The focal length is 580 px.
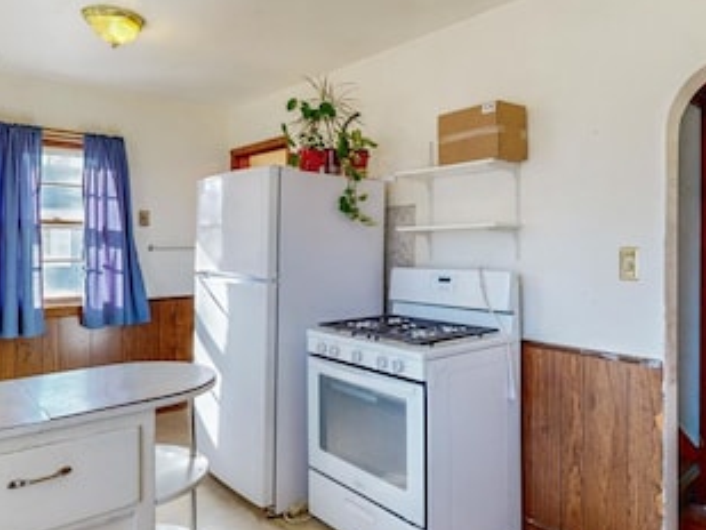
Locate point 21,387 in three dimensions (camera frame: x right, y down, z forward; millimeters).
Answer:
(-859, 314, 1525)

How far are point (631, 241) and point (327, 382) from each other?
4.76 feet

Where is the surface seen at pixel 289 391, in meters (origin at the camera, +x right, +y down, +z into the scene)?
(-0.32, 0.63, 2.91)

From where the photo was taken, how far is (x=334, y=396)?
2685mm

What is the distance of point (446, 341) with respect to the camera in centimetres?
238

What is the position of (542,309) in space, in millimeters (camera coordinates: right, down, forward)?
(856, 196, 2592)

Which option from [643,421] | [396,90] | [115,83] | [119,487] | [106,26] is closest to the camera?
[119,487]

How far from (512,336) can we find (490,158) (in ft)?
2.65

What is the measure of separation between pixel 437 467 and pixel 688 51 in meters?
1.83

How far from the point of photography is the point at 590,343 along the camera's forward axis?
242 centimetres

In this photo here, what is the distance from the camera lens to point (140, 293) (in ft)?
14.1

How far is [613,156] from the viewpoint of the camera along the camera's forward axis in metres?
2.33

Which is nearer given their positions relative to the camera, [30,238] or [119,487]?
[119,487]

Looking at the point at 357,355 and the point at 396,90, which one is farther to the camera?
the point at 396,90

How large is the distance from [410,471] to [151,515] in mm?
1071

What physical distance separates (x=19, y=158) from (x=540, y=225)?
3.31 metres

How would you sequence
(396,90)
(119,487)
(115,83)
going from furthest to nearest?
(115,83)
(396,90)
(119,487)

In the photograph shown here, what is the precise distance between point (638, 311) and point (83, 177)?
3645mm

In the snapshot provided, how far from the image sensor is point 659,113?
2.18 meters

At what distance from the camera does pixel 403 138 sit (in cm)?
327

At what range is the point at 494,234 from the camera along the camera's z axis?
2785mm

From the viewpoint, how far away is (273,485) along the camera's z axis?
2.87 metres
